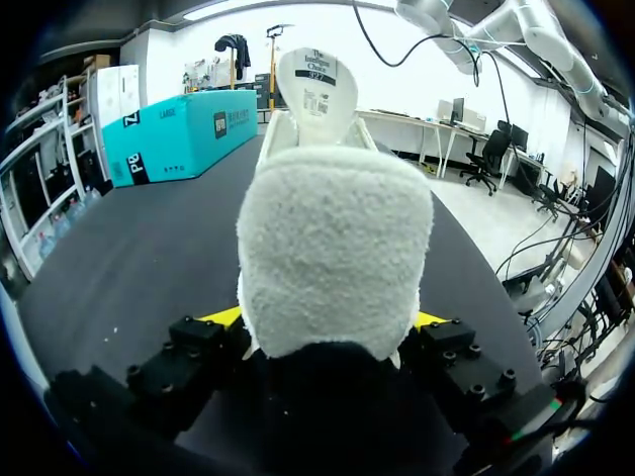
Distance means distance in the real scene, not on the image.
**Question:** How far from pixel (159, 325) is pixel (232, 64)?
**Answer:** About 285.5 cm

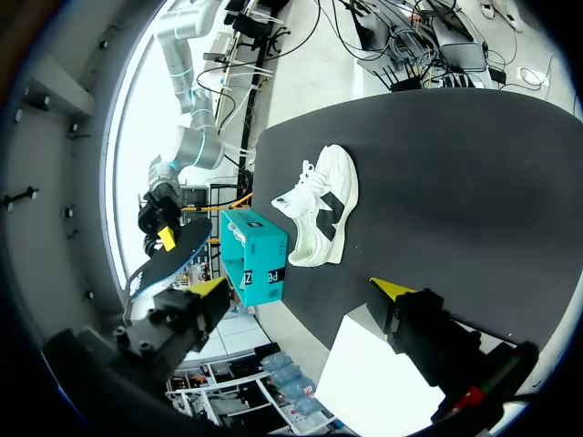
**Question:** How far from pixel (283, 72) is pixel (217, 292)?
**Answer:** About 302.0 cm

